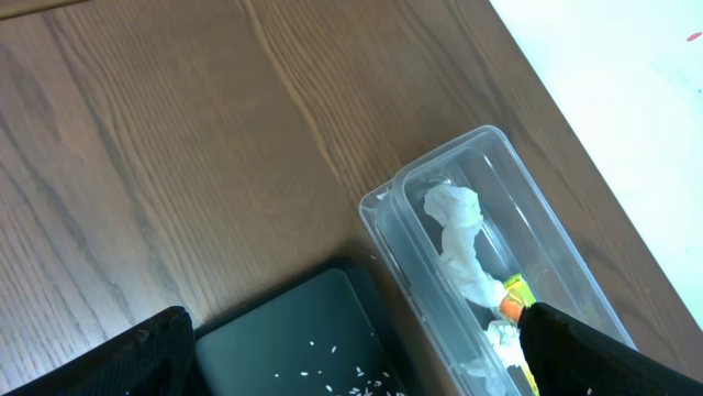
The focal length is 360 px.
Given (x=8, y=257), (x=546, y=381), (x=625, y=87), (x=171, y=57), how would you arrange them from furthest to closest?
(x=625, y=87)
(x=171, y=57)
(x=8, y=257)
(x=546, y=381)

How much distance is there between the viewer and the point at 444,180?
41.6cm

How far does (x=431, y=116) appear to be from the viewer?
459 mm

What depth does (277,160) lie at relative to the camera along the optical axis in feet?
1.277

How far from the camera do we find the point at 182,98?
0.379 metres

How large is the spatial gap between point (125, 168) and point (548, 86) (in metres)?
0.557

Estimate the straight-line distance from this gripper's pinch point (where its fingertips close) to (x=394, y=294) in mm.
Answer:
301

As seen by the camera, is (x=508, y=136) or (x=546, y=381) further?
(x=508, y=136)

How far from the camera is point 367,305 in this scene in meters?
0.371

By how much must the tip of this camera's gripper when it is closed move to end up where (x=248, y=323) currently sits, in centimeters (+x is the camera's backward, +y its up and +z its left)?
(-24.1, -8.4, 9.9)

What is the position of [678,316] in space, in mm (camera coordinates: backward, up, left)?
(-484, -161, -444)

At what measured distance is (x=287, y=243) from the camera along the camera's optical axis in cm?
36.9

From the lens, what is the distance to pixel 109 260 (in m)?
0.323

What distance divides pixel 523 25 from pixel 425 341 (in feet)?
1.509

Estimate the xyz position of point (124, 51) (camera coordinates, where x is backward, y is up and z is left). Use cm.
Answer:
(-37.5, 15.7, 24.4)

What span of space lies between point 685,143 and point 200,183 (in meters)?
0.546

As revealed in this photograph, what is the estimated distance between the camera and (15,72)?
34.2cm

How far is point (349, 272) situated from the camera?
1.232 feet

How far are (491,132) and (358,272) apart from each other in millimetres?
197

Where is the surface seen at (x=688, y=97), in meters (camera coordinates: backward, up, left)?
(-0.392, 0.113, -0.370)

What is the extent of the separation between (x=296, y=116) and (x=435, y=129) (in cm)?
17.7

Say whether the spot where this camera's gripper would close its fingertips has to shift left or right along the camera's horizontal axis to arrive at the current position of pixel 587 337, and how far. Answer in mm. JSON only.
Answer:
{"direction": "right", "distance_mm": 47}

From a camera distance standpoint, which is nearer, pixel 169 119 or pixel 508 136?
pixel 169 119

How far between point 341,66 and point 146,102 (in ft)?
0.730

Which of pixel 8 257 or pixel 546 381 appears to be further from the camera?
pixel 8 257

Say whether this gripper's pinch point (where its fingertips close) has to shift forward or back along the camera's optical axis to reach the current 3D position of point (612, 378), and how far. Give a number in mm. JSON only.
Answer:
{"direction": "back", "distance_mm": 35}

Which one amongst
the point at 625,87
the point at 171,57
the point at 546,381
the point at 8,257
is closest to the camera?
the point at 546,381
